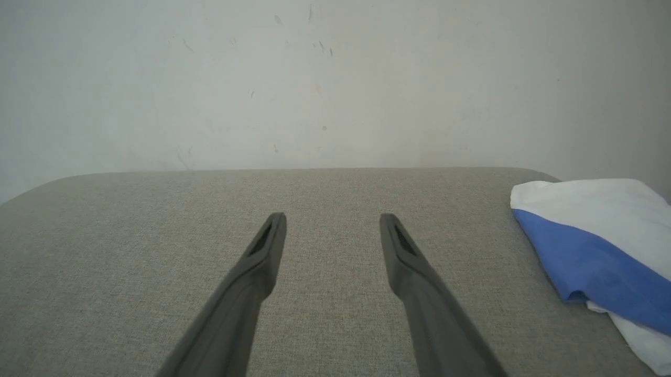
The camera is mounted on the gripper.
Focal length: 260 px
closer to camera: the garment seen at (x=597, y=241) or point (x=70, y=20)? the garment seen at (x=597, y=241)
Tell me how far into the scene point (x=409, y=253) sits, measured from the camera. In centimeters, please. 8.8 cm
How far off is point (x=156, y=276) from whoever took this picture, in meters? 0.257 m
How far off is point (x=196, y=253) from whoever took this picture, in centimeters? 28.2 cm
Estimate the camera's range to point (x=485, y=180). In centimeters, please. 41.8 cm
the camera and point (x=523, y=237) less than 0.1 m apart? no
